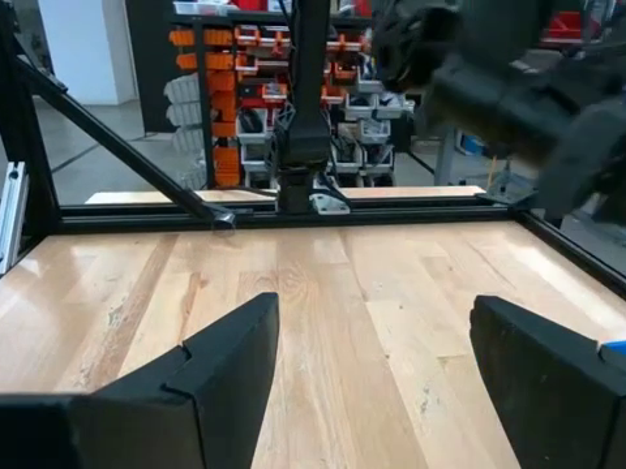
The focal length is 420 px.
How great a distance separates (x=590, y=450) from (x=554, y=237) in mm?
627

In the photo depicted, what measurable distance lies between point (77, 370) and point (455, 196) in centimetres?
62.3

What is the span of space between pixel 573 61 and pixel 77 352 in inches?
17.89

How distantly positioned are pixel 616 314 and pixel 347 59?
196.1 centimetres

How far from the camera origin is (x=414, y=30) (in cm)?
30.0

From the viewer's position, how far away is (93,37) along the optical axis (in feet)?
14.88

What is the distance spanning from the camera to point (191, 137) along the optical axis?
265.3 centimetres

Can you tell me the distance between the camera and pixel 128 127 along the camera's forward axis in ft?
14.82

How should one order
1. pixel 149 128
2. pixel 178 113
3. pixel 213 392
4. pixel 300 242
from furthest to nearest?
pixel 149 128 > pixel 178 113 > pixel 300 242 > pixel 213 392

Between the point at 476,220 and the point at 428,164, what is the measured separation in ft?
9.56

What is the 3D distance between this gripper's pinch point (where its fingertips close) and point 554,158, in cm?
14.3

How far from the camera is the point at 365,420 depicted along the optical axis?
0.32 meters

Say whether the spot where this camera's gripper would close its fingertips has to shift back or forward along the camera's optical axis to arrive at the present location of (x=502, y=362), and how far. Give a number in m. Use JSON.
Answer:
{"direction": "back", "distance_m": 0.023}

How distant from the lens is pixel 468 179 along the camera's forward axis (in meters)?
3.10

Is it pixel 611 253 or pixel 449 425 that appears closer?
pixel 449 425

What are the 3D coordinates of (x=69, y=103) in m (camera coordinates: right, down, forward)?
(-0.310, -0.168, 0.551)

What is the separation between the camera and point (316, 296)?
48.0 centimetres

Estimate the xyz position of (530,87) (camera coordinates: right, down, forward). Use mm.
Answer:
(138, -93, 260)

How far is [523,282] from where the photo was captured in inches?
20.11

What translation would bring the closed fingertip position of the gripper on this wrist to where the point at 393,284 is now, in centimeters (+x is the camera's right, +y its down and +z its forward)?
(8.2, 4.1, 39.5)

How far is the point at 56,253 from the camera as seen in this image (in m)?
0.57

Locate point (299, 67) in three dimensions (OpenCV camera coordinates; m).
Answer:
(-0.016, -0.209, 0.528)

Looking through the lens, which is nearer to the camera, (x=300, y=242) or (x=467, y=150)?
(x=300, y=242)

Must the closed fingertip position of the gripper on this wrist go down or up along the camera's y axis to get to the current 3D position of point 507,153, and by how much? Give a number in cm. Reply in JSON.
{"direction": "up", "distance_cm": 7.3}

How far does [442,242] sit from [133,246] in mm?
437

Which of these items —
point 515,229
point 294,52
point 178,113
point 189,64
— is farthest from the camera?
point 178,113
